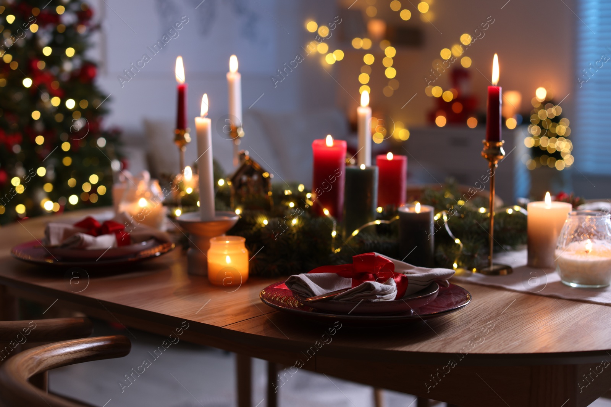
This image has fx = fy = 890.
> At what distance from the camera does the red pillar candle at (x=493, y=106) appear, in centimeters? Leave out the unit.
139
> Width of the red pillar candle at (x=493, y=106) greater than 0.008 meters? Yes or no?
Yes
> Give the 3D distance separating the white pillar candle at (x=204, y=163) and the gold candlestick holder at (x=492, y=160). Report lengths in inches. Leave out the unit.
18
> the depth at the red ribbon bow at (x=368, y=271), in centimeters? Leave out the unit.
122
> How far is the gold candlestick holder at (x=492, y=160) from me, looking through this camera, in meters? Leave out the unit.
1.40
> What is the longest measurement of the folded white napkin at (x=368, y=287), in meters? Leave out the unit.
0.23
